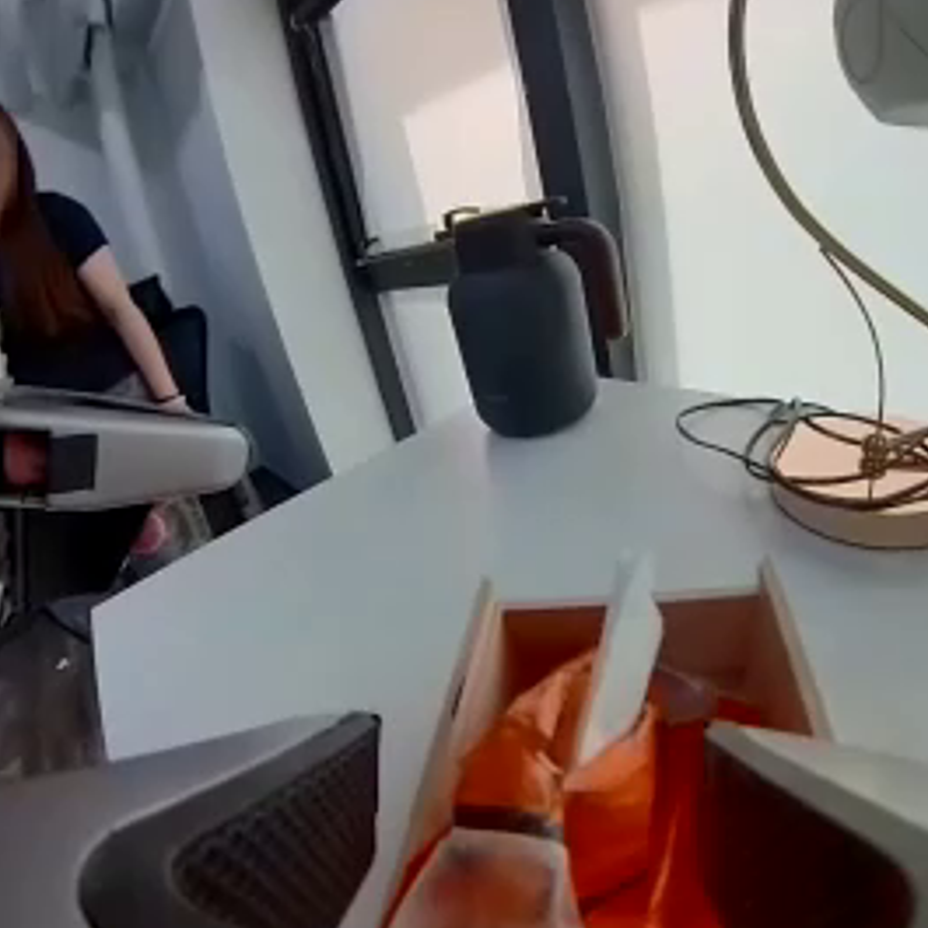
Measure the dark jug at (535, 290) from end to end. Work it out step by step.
True span ≈ 21.0 cm
Edges: (524, 209), (554, 427)
Apparent span = √((554 - 524)² + (427 - 209)²) = 220 px
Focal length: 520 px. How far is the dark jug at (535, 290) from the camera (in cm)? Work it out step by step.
Depth = focal length · true span / apparent span = 520 · 21.0 / 220 = 49.6 cm
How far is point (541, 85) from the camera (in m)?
0.78
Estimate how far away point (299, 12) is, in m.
1.11
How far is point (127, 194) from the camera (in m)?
1.54
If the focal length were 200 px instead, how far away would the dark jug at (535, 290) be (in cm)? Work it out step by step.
Depth = focal length · true span / apparent span = 200 · 21.0 / 220 = 19.1 cm
